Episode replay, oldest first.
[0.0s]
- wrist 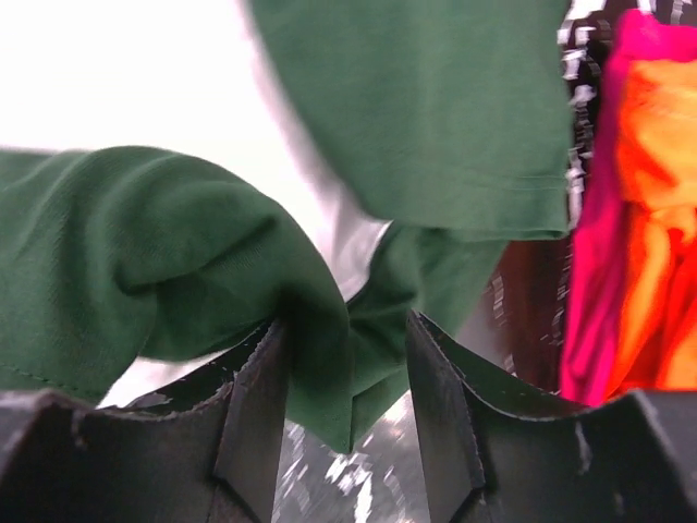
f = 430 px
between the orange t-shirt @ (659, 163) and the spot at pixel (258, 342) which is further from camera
orange t-shirt @ (659, 163)
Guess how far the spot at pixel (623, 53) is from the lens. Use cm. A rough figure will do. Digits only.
22
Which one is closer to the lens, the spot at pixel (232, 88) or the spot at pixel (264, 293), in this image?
spot at pixel (264, 293)
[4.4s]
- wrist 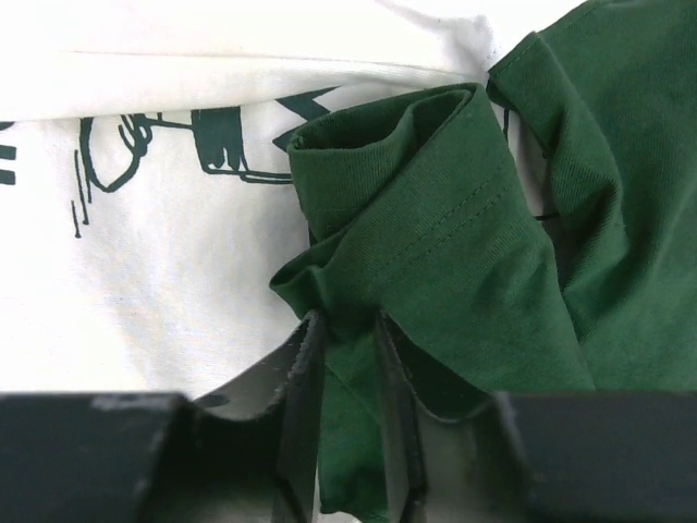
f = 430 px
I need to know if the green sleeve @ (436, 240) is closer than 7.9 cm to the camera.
No.
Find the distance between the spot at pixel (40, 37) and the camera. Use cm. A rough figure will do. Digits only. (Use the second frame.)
12
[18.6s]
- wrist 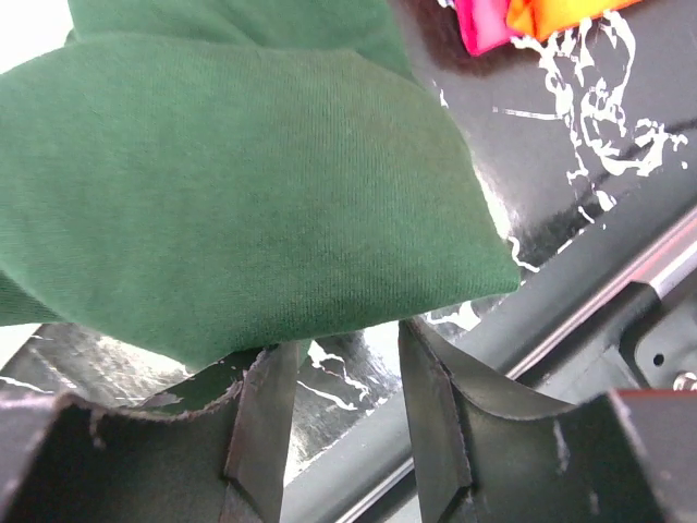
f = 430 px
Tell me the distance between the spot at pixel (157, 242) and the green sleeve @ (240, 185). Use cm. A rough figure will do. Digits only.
3
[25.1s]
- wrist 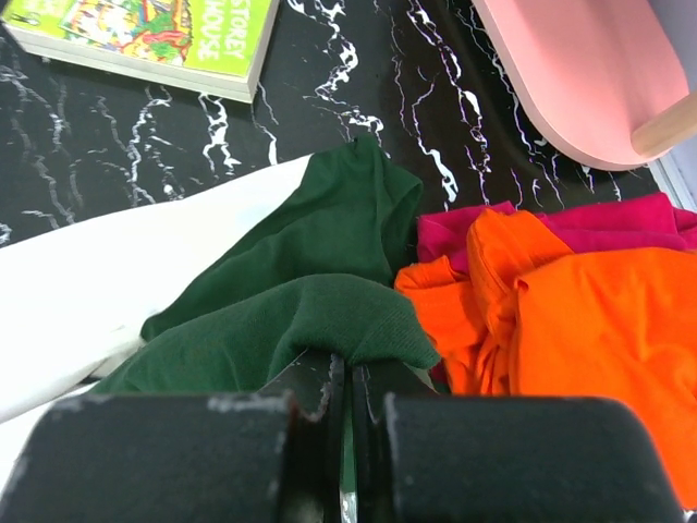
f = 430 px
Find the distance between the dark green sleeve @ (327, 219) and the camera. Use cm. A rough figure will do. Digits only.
34
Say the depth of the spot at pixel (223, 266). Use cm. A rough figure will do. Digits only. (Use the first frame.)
13
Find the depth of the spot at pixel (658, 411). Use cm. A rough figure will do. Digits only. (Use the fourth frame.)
26
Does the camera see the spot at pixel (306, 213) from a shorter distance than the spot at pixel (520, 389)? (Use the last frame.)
No.
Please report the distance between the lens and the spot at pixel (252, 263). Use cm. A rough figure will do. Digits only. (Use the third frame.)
12
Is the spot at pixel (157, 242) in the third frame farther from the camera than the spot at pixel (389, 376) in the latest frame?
Yes.
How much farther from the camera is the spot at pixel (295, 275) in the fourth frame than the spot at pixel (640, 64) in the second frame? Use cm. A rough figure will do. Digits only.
17
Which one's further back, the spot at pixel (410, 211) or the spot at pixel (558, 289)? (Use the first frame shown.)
spot at pixel (558, 289)
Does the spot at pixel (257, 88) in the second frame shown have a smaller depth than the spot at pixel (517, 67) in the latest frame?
Yes.
